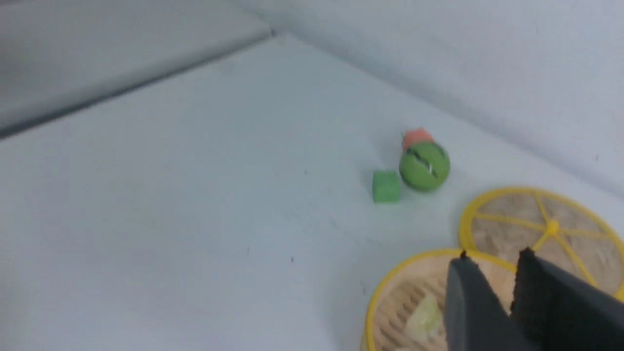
Q: Give the depth of the spot at pixel column 98, row 72 relative to the camera. (Unit: centimetres) Just the number.
A: 91.9
Q: is the spot at pixel column 87, row 283 closer than 30 cm to the camera
Write 1 for yes and 0 for no.
A: 0
Q: For the spot at pixel column 173, row 223 and the spot at pixel column 16, row 304, which is farther from the camera?
A: spot at pixel column 173, row 223
